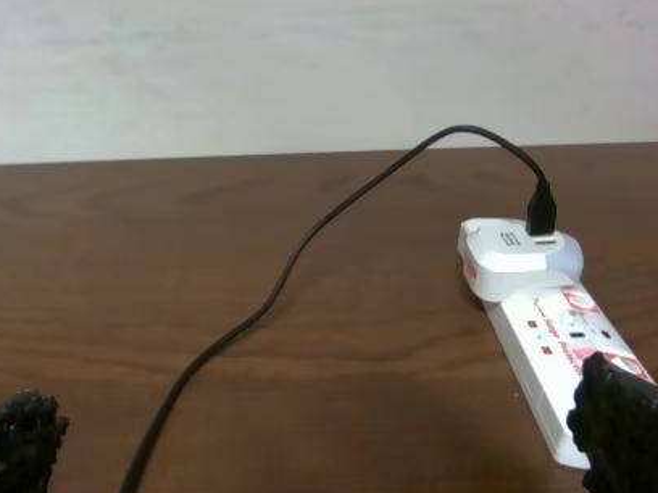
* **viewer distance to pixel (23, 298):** 39.4 centimeters.
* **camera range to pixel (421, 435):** 29.0 centimeters.
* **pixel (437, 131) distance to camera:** 61.2 centimeters.
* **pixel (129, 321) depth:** 37.1 centimeters.
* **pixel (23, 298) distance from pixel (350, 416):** 27.3 centimeters.
